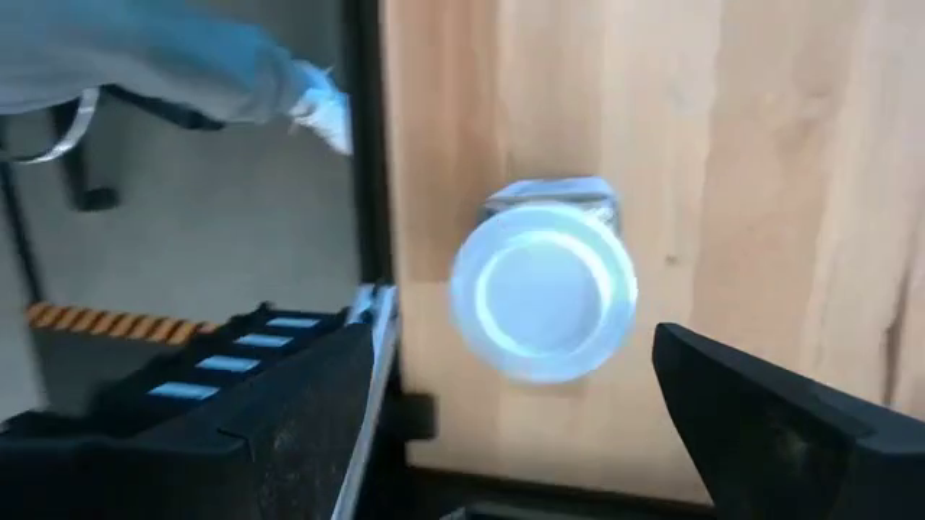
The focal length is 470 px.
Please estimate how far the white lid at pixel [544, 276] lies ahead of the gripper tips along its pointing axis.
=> about 6 mm
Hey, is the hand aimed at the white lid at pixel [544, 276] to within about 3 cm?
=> yes
